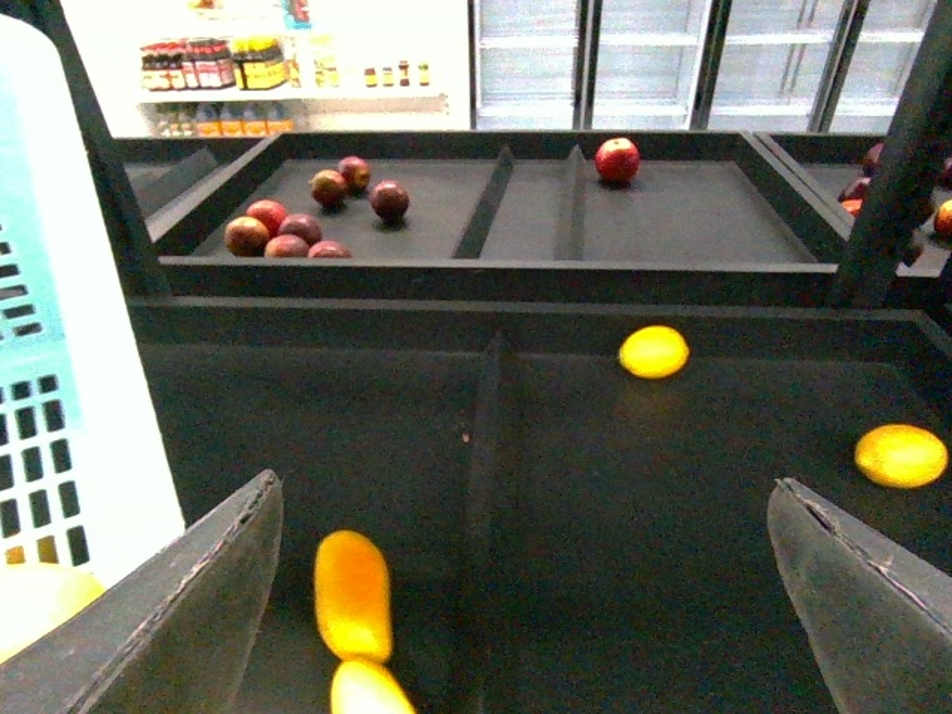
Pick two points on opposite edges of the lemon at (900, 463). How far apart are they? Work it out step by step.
Physical size ≈ 6.7 cm
Edges: (900, 424), (900, 487)
Size in the image = 487 - 424 = 63 px
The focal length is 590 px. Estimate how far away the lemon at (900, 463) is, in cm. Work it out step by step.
Distance from the camera = focal length × physical size / size in the image = 590 × 6.7 / 63 = 62.7 cm
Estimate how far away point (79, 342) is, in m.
0.210
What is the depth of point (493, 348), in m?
0.790
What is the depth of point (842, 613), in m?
0.082
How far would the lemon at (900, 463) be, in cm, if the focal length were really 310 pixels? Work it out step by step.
Distance from the camera = focal length × physical size / size in the image = 310 × 6.7 / 63 = 33.0 cm
